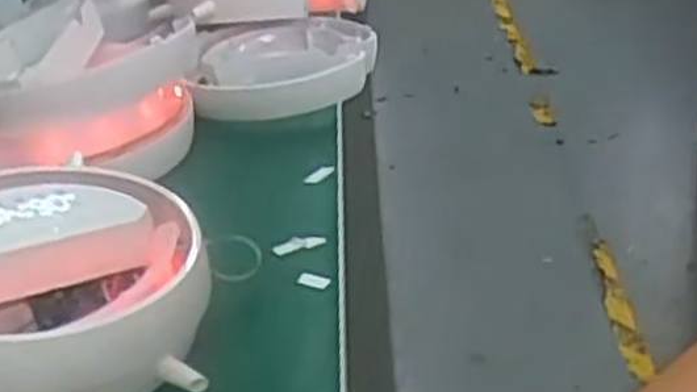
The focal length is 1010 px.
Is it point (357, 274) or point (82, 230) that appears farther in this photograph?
point (357, 274)

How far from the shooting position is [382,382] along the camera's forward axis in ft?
4.976

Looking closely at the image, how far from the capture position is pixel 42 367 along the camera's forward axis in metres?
0.436

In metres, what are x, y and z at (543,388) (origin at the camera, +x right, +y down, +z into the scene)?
(0.296, 0.292, 1.507)

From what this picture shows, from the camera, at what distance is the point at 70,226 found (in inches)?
18.89

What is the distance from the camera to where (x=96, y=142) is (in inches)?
26.09

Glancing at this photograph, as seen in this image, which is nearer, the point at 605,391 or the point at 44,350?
the point at 44,350

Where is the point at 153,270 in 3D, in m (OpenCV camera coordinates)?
(-0.097, 0.037, 0.507)

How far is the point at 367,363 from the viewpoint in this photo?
1.551 m

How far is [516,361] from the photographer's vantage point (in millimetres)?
1570

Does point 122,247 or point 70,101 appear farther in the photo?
point 70,101

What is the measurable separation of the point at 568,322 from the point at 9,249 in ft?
4.235

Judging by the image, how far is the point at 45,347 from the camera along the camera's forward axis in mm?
432

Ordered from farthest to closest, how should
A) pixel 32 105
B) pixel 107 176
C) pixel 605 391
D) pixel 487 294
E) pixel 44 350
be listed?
pixel 487 294 → pixel 605 391 → pixel 32 105 → pixel 107 176 → pixel 44 350

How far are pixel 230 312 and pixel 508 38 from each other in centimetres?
230.4

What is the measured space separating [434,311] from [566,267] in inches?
10.15

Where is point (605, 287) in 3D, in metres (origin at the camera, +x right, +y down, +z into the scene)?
(0.437, 0.155, 1.695)

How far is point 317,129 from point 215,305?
0.735ft

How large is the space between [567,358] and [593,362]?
4.2cm

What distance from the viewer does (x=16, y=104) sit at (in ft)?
2.077

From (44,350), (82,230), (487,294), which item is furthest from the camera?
(487,294)

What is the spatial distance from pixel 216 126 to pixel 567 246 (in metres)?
1.207

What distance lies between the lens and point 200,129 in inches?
28.37
